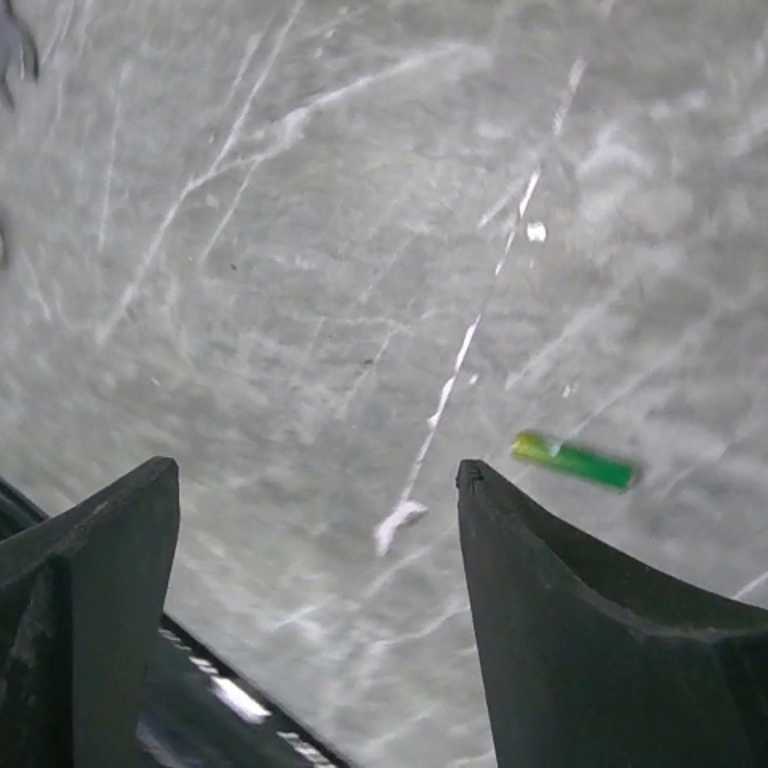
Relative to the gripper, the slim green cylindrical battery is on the right.
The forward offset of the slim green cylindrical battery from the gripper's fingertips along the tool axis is 68 mm.
